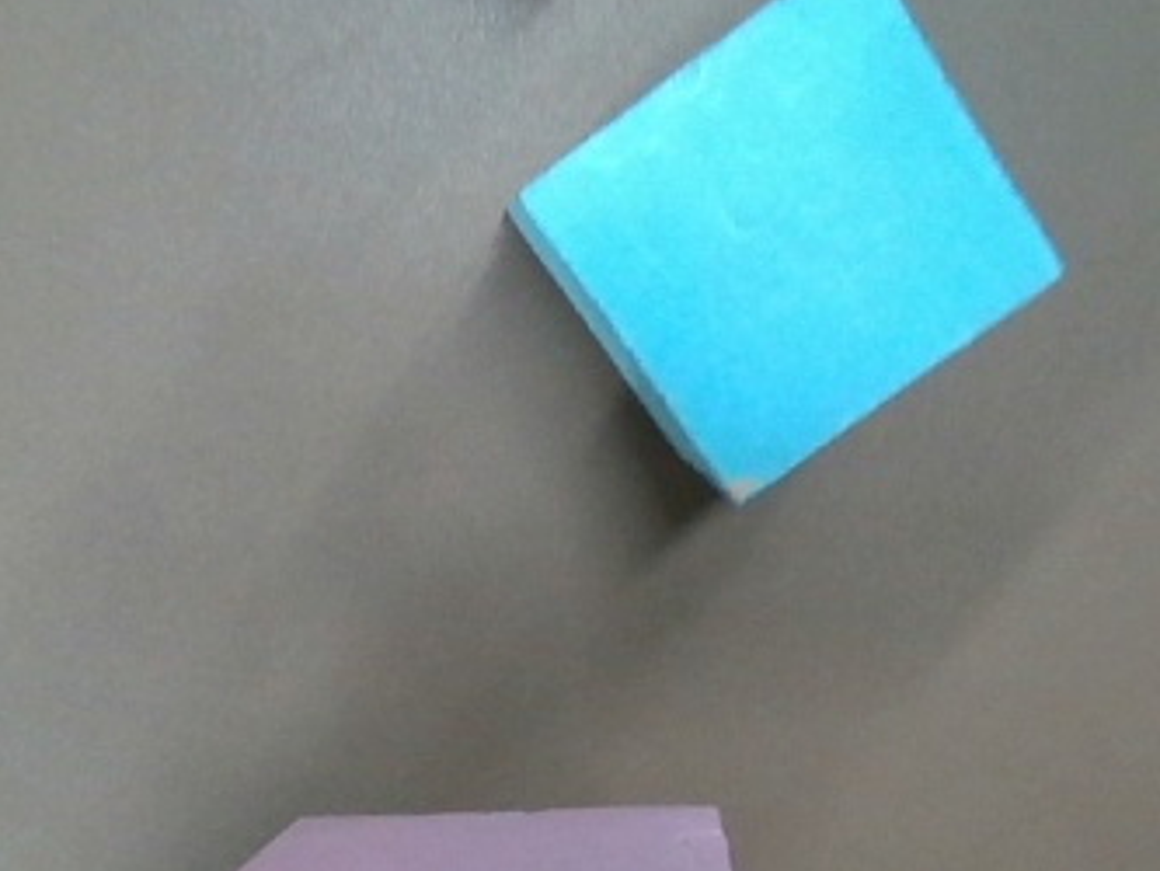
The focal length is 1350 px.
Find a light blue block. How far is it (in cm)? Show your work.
Pixel: (799, 224)
Opposite edges: (613, 353), (963, 105)
Size in pixels = √((963 - 613)² + (353 - 105)²) = 429 px
Actual size ≈ 6.3 cm
Distance = focal length · actual size / size in pixels = 1350 · 6.3 / 429 = 19.8 cm
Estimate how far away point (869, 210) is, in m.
0.201
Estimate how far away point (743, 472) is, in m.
0.209
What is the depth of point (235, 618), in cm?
26.9
